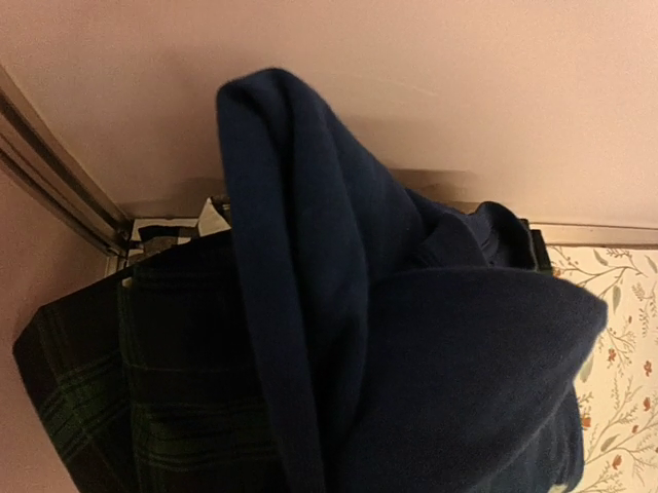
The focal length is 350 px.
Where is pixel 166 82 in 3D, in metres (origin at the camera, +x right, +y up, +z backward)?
(-0.080, 0.080, -0.151)

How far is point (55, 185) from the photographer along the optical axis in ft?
0.594

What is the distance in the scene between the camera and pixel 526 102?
164mm

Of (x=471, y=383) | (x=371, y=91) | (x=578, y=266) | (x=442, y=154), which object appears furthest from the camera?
(x=578, y=266)

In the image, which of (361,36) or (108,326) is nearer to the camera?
(361,36)

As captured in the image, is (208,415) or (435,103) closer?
(208,415)

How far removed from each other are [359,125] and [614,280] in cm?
32.2

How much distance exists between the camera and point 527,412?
0.106 m

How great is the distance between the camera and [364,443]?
95mm

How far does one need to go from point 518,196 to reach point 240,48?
0.242m

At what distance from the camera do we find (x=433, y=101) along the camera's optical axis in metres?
0.170

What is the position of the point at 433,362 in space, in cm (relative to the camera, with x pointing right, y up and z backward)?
(3.6, -4.0, -10.9)

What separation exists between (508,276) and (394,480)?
8.9 cm

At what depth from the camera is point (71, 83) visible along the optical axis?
0.139 metres

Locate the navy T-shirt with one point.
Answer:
[309,258]

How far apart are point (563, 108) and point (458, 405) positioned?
0.175 metres

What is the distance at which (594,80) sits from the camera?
0.458 ft

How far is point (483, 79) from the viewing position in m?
0.153
